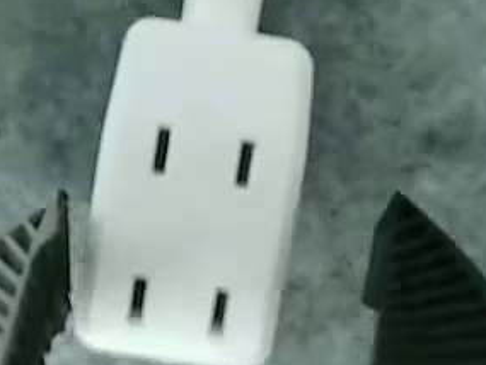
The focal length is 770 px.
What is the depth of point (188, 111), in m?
0.108
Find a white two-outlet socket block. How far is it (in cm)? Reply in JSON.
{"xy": [198, 203], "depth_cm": 10.9}
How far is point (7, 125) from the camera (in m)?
0.130
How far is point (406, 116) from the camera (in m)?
0.126
